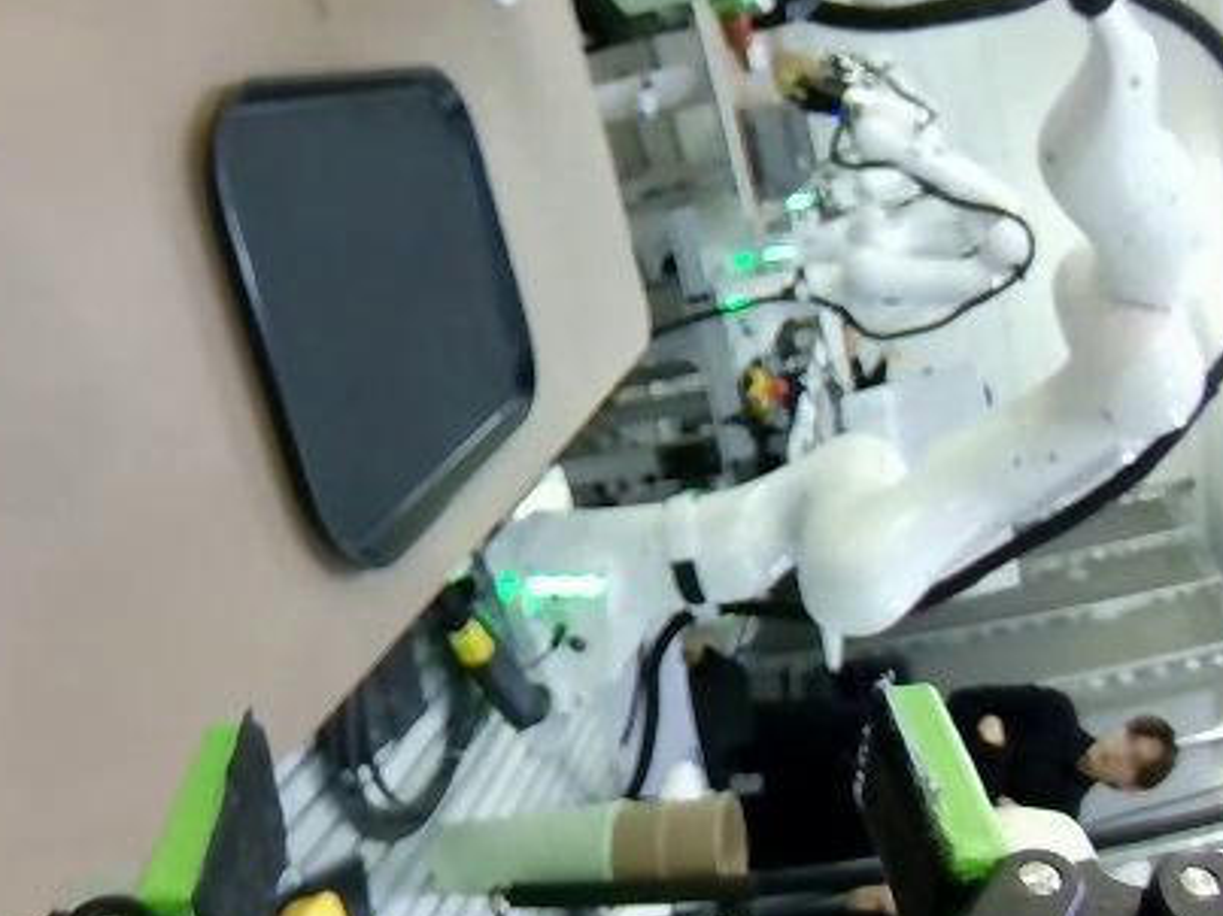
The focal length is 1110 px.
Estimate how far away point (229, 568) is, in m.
0.48
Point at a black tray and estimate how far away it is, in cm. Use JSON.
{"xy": [353, 192], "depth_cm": 63.9}
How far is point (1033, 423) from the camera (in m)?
0.87
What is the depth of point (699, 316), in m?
2.46
